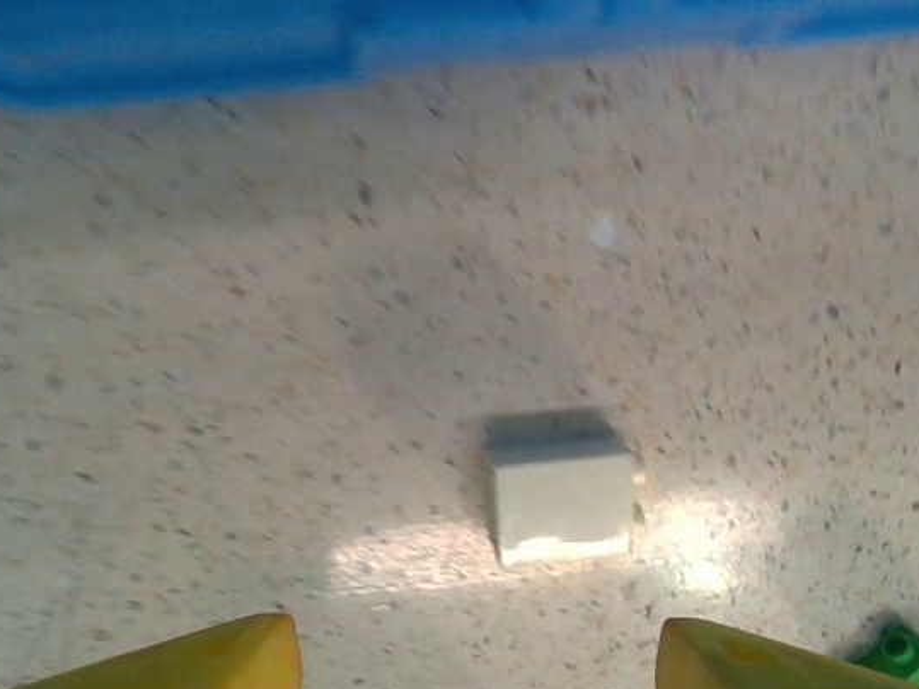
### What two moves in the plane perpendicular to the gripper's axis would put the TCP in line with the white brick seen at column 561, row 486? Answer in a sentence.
It's 2.3 cm to the right and 2.7 cm down in the gripper's frame.

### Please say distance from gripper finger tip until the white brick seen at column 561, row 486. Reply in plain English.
Distance from the fingertips to the white brick seen at column 561, row 486: 9.0 cm.

